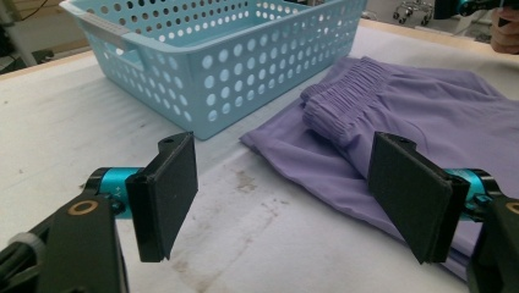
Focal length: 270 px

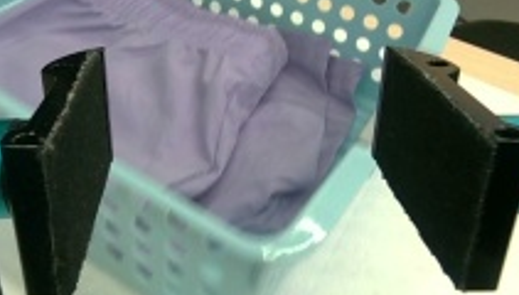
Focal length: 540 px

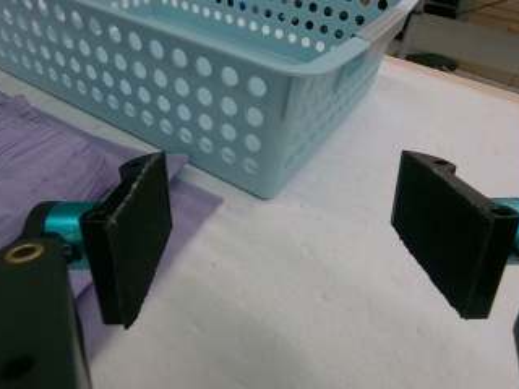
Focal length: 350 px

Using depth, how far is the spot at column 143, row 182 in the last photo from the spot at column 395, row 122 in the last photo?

Around 25.2 cm.

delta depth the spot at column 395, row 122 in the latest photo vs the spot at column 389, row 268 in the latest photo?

Around 11.6 cm.

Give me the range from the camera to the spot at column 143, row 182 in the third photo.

Around 9.1 cm.

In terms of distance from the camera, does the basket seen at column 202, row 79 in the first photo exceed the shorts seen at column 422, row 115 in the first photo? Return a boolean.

False

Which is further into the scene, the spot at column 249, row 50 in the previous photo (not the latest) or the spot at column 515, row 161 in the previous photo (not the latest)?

The spot at column 249, row 50 in the previous photo (not the latest).

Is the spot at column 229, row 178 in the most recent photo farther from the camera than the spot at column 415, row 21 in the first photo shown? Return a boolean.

False

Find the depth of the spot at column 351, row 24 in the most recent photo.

Around 31.1 cm.

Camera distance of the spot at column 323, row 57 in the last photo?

Around 15.7 cm.

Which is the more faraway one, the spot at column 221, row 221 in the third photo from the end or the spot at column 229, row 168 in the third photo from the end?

The spot at column 229, row 168 in the third photo from the end.

